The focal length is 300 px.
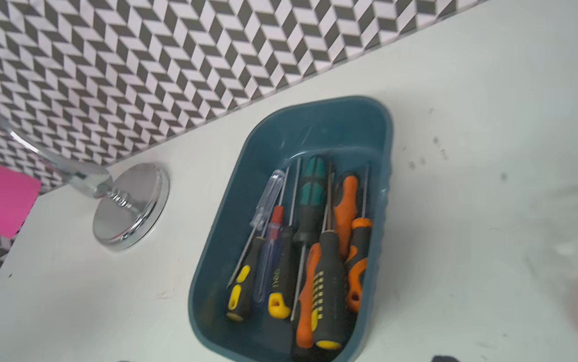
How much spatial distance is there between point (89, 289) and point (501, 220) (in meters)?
0.508

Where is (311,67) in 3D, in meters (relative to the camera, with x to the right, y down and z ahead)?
(0.033, -0.164, 0.480)

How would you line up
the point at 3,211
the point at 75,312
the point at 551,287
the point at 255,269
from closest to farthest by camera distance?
1. the point at 551,287
2. the point at 255,269
3. the point at 3,211
4. the point at 75,312

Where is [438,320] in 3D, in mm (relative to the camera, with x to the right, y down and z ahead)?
(113, 101, 240)

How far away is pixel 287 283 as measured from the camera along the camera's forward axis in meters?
0.273

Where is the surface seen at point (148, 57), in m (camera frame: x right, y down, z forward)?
(-0.224, -0.182, 0.466)

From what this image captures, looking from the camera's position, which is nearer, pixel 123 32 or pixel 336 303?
pixel 336 303

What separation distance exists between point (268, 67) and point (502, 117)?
1.020 feet

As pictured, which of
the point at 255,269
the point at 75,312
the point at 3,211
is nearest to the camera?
the point at 255,269

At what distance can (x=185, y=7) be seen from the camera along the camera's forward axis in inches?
16.34

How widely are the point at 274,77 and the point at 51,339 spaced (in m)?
0.497

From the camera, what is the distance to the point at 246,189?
1.121 feet

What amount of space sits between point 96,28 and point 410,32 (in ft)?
1.483

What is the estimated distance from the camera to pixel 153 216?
435mm

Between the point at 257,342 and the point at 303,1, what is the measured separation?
395 millimetres

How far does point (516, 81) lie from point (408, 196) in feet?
0.525

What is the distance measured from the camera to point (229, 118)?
49.9 centimetres

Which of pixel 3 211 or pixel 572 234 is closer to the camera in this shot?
pixel 572 234

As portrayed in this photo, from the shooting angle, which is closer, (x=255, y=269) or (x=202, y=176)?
(x=255, y=269)

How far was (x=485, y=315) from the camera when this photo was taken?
9.06 inches

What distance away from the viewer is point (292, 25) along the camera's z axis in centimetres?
43.9

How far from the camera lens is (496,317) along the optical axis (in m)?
0.227

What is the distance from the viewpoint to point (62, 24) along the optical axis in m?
0.420
